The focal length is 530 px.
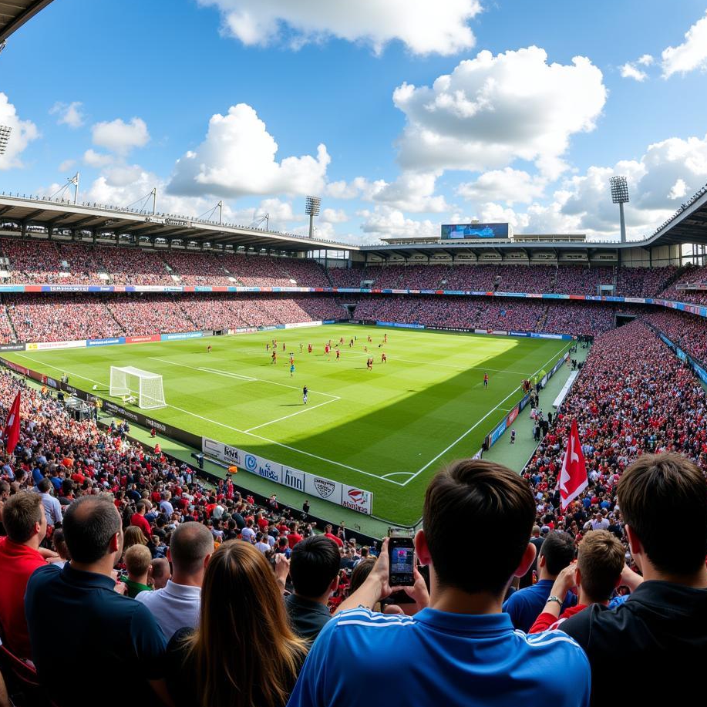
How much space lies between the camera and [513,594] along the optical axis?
143 inches

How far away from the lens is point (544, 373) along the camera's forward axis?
43103 millimetres

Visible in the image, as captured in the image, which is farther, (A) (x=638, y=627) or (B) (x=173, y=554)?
(B) (x=173, y=554)

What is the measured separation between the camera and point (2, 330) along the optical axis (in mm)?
49079

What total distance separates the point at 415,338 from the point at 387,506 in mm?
48598

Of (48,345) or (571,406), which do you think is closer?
(571,406)

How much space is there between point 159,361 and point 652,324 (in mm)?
50471

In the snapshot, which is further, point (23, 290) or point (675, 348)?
point (23, 290)

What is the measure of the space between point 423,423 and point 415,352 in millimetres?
26036

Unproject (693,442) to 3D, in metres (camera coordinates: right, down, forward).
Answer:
(12.51, 3.26, 19.52)

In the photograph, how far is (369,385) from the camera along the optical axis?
127ft

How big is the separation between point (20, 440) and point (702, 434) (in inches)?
969

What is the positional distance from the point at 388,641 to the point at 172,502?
14.0 meters

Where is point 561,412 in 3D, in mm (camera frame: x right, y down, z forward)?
(11291, 3221, 28693)

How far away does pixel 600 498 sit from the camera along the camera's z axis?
1674cm

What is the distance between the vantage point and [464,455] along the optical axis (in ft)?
79.9

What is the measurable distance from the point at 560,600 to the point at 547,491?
55.7 feet

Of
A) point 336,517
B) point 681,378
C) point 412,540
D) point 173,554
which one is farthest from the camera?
point 681,378

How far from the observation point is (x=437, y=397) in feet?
118

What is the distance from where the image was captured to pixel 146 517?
1143 cm

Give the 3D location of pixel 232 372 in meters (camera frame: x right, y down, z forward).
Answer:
(-9.77, 1.49, 42.25)

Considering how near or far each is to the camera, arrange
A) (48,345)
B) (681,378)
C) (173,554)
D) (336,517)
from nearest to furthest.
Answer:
1. (173,554)
2. (336,517)
3. (681,378)
4. (48,345)

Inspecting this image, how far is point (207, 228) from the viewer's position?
223 feet
